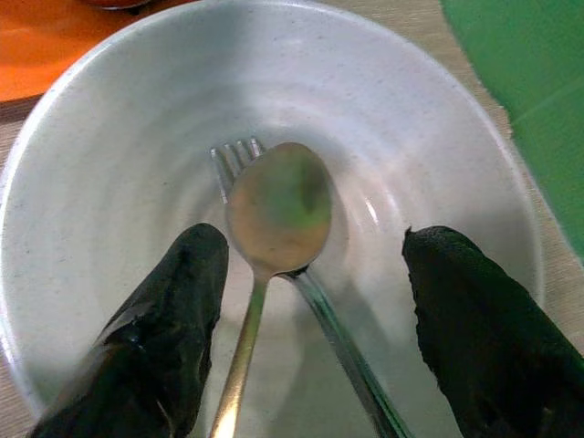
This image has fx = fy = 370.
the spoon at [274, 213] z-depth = 0.138 m
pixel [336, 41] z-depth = 0.134 m
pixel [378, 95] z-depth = 0.143 m
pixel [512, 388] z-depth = 0.060 m
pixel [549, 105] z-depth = 0.185 m
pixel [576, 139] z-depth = 0.179 m
